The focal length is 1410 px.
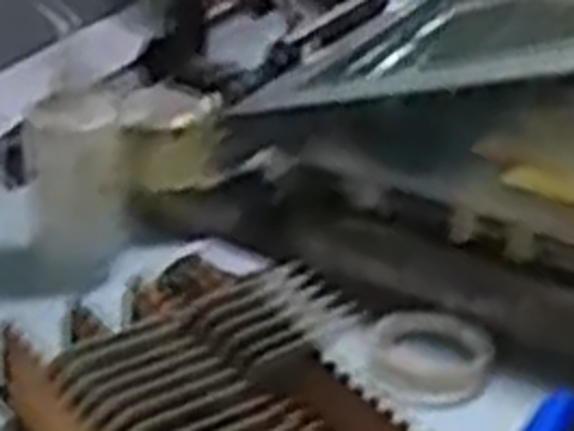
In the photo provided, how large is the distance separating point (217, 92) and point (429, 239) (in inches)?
8.72

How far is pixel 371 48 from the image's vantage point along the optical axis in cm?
125.8

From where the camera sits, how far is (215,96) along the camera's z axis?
1.205 metres

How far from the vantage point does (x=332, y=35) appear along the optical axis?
125.8cm

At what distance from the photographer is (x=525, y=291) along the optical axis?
1.158 m

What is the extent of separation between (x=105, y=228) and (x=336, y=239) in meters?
0.196

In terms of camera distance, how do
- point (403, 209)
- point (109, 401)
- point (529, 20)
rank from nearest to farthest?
point (109, 401) < point (403, 209) < point (529, 20)

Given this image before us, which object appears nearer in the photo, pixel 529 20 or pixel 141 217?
pixel 141 217

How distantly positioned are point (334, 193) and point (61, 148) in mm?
235

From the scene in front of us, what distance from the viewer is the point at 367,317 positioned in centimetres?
106.0

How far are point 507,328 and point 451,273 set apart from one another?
63 millimetres

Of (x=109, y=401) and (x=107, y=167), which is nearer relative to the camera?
(x=109, y=401)

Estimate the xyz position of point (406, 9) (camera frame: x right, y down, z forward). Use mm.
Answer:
(111, -193, 1320)

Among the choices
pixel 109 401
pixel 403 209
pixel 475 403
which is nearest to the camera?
pixel 109 401

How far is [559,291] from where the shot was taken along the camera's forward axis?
45.52 inches

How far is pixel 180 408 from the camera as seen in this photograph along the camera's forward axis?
34.21 inches

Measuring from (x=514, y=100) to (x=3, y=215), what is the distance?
46.4 centimetres

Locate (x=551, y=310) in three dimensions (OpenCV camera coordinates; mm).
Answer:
(212, 77, 1153)

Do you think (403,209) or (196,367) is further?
(403,209)

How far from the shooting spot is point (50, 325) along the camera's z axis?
1001mm

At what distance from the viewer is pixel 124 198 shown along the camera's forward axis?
45.51 inches

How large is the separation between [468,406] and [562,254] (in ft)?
0.440

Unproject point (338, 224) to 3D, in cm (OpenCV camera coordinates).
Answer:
(4.4, 0.7, 121.0)
